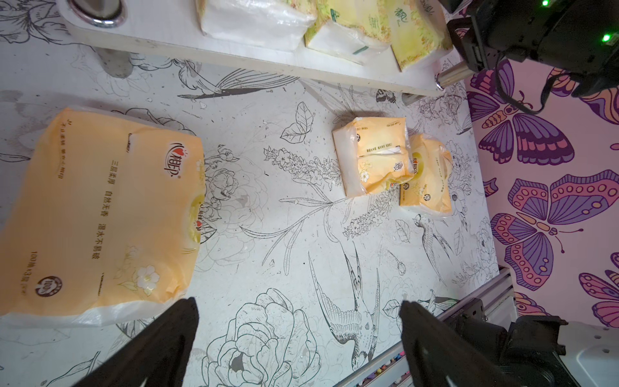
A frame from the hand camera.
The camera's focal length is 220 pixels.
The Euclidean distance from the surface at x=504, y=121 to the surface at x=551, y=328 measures 467 millimetres.
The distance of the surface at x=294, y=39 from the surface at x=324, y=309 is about 286 millimetres.
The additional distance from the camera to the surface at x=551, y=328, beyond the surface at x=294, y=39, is 107 millimetres.
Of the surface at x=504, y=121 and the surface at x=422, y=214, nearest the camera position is the surface at x=422, y=214.
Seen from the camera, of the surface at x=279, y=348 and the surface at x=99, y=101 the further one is the surface at x=279, y=348.
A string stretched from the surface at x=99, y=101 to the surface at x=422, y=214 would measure 456 millimetres.
